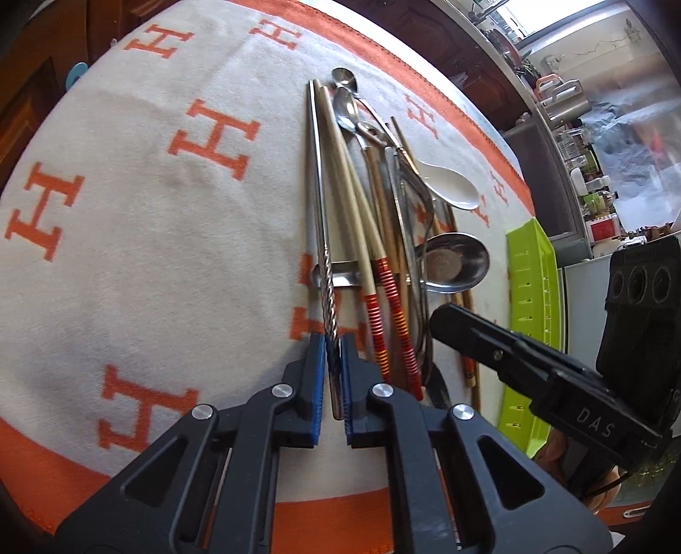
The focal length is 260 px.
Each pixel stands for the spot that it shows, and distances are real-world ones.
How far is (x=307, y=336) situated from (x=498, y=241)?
0.263 m

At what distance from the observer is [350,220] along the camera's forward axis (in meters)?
0.148

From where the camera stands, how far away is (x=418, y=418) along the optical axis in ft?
0.208

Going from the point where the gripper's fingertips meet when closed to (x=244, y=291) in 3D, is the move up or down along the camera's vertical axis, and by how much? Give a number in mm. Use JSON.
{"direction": "up", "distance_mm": 24}

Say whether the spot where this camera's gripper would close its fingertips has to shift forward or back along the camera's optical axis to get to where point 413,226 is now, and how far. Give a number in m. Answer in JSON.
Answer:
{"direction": "forward", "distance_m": 0.052}

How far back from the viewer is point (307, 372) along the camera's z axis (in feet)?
0.289

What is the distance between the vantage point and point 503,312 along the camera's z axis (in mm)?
245

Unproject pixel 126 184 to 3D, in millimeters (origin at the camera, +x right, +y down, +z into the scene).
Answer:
(-100, -40, 92)

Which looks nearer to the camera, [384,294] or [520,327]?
[384,294]

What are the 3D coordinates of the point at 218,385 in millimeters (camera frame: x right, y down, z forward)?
(-51, 52, 100)

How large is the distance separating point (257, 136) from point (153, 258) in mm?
90

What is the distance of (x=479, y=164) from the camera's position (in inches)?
11.54

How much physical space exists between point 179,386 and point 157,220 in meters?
0.075

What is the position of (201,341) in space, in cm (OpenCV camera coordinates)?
(-5.8, 3.2, 10.1)

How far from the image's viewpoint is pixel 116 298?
0.084 meters

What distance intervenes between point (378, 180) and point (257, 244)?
91 mm

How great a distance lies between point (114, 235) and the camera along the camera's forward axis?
0.087 meters

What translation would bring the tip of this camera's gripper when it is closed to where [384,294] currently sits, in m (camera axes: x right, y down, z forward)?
(0.030, -0.019, 0.024)

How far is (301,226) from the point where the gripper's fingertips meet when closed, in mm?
60

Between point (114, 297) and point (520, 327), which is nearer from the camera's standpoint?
point (114, 297)

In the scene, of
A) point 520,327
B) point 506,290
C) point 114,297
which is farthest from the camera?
point 506,290

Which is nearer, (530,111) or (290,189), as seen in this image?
(290,189)

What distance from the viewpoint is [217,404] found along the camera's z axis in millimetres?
97

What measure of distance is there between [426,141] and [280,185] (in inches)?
6.76

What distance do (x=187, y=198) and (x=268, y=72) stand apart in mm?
118

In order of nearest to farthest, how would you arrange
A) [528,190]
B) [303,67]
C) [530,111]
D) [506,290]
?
1. [303,67]
2. [506,290]
3. [528,190]
4. [530,111]

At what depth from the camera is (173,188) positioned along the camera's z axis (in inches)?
4.15
